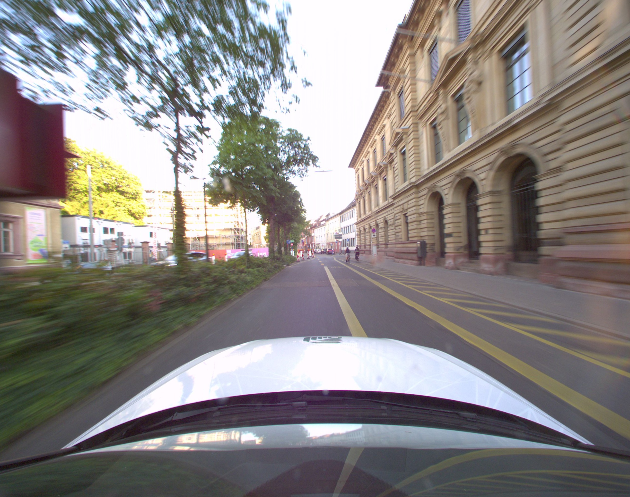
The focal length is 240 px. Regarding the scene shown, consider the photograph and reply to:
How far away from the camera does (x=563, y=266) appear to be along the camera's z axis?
6.83m

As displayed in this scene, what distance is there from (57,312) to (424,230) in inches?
661

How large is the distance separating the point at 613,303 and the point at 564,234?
7.73ft

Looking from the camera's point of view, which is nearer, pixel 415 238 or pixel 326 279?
pixel 326 279

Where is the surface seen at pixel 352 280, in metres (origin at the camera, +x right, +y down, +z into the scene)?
(1.50, 1.53, 10.75)

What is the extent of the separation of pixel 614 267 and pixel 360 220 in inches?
1274

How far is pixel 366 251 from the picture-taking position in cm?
3487

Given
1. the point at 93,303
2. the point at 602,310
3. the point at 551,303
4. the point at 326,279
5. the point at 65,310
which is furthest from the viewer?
the point at 326,279

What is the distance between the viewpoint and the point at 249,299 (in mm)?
7205

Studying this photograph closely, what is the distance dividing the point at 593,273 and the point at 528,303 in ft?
6.60

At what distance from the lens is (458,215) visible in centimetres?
1283

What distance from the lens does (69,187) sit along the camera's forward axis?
10.5 ft

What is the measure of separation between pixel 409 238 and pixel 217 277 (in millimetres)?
14952

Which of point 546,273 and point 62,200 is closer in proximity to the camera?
point 62,200

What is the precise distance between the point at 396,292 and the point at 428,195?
32.9ft

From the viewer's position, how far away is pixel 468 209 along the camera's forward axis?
12837mm

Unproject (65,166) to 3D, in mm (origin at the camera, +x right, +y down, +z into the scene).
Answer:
(-3409, -1075, 3172)

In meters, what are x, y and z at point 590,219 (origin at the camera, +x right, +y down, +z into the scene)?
(7.23, -0.73, 6.28)

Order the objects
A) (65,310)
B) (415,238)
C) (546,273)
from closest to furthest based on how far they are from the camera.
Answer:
1. (65,310)
2. (546,273)
3. (415,238)

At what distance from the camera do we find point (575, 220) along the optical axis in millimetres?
6663

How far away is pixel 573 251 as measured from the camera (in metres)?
6.53

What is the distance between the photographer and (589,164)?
20.4 ft

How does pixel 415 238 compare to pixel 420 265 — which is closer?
pixel 420 265
